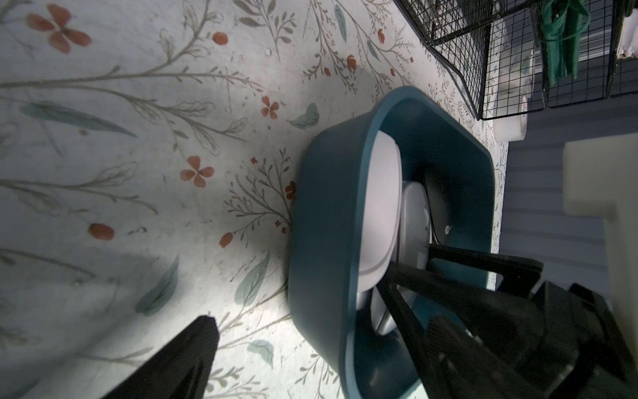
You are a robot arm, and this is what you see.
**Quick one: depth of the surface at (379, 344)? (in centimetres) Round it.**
approx. 16 centimetres

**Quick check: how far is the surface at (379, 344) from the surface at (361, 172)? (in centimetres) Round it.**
approx. 13 centimetres

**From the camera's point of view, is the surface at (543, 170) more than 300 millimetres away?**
yep

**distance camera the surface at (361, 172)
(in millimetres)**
approx. 91 millimetres

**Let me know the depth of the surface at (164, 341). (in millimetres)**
approx. 105 millimetres

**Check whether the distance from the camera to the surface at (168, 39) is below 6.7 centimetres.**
nope

